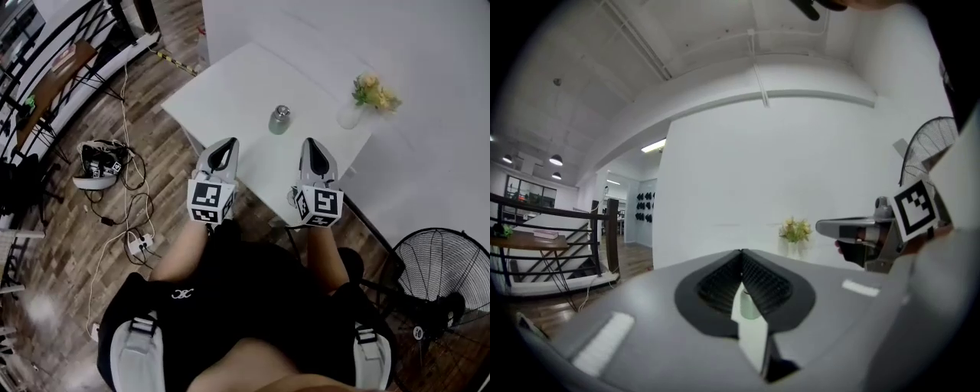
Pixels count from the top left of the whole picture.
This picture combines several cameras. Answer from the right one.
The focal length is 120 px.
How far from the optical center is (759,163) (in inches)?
29.55

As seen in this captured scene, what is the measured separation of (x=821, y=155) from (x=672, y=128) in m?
1.421

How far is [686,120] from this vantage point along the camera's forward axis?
103.1 cm

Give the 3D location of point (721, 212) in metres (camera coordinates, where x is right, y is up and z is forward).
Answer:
(-0.104, -0.109, 0.758)

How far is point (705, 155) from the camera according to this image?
2.864ft

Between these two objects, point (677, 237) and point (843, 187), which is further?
point (677, 237)

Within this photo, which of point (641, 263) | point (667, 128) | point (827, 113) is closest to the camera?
point (827, 113)

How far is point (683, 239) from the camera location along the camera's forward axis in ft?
2.589

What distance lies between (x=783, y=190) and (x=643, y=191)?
16.820ft

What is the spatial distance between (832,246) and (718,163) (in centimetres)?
93.3

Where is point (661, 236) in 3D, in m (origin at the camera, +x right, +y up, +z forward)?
(-0.637, -0.353, 0.845)

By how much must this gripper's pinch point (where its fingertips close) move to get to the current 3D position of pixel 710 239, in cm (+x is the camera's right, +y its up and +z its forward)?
(-18.1, -24.4, 63.1)

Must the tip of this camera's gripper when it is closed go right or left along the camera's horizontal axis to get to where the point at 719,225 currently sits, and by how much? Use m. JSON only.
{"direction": "left", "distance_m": 0.121}

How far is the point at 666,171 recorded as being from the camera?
95.2 cm

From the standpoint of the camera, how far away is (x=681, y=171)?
905 millimetres

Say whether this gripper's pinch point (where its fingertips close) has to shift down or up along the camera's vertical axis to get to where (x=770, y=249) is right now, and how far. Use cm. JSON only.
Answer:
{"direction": "down", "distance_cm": 26.9}

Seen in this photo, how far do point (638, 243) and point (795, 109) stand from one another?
18.695 ft

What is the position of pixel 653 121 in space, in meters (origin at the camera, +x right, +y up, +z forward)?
(-1.036, 0.935, 1.125)

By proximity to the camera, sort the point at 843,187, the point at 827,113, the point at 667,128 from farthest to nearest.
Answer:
the point at 667,128
the point at 827,113
the point at 843,187

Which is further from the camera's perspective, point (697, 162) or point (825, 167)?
point (697, 162)

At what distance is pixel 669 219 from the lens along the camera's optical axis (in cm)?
85.2

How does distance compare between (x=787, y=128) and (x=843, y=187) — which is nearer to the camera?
(x=843, y=187)

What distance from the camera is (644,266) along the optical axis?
1844 mm

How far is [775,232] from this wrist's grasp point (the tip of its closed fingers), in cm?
60.9

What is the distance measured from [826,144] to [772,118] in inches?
17.73

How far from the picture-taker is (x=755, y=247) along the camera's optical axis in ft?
2.168

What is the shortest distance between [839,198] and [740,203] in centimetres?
63.8
